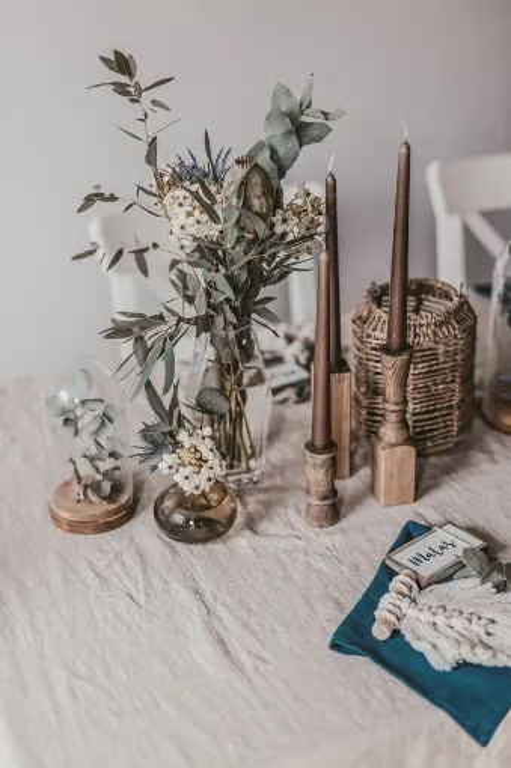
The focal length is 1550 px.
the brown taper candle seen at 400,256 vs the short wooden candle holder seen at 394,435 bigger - The brown taper candle
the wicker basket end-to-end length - 0.20 m
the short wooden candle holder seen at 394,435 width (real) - 0.04 m
